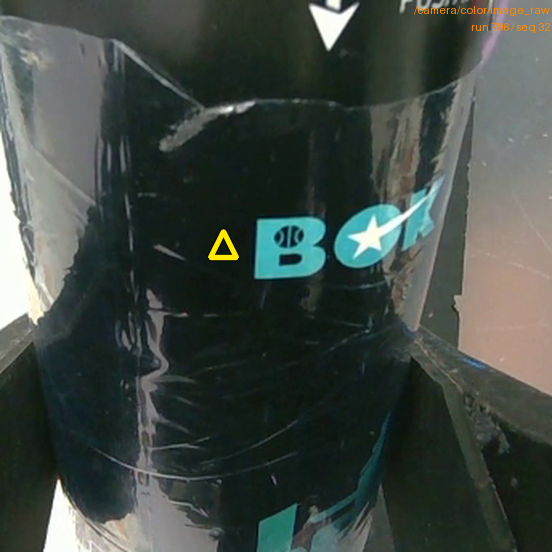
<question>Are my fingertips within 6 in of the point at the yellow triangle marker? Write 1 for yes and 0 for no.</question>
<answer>1</answer>
